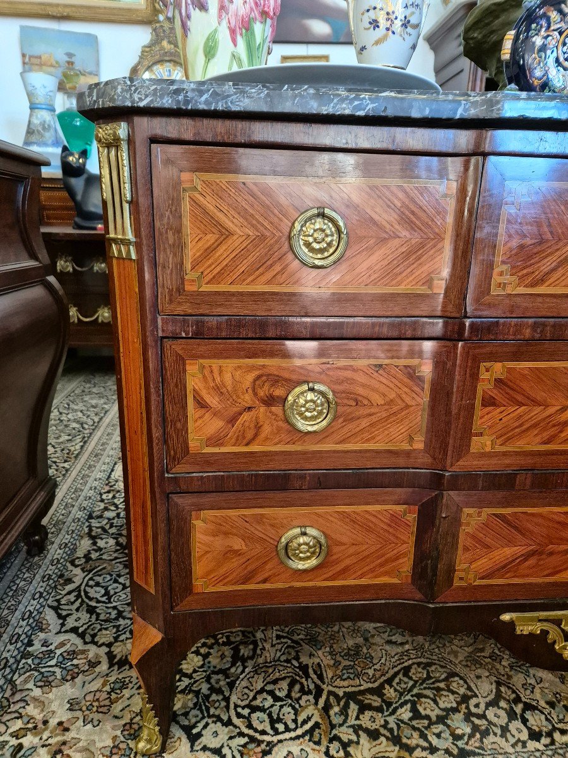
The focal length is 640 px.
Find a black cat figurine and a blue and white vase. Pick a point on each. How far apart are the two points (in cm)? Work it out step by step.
Black cat figurine: pixel (82, 189), depth ≈ 148.2 cm
Blue and white vase: pixel (43, 118), depth ≈ 158.6 cm
Offset across the image ≈ 24.1 cm
Depth offset = 158.6 - 148.2 = 10.4 cm
Straight-line distance = sqrt(offset across the image^2 + depth offset^2) = sqrt(24.1^2 + 10.4^2) = 26.2 cm
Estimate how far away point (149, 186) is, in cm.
47.3
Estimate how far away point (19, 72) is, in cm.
160.0
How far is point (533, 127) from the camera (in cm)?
48.5
